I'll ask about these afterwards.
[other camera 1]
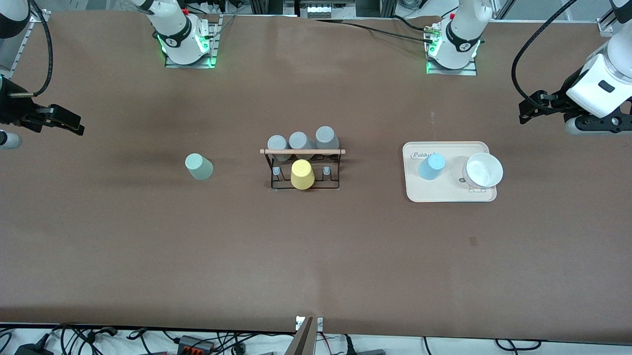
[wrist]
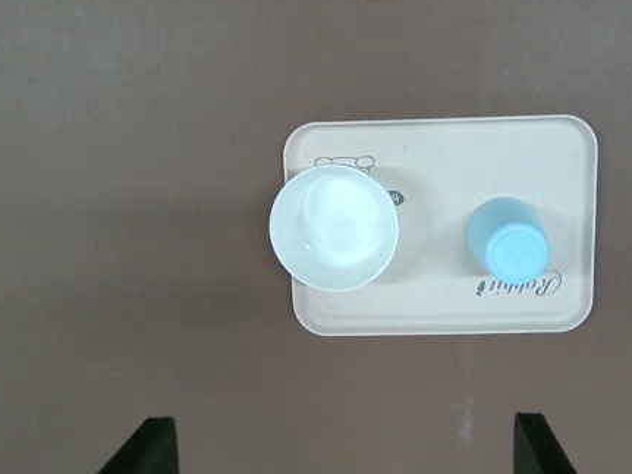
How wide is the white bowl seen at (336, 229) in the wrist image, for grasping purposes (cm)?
About 12.0 centimeters
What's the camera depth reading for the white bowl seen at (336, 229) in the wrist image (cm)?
About 56.5 centimeters
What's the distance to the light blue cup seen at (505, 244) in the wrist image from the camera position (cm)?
About 48.7 centimeters
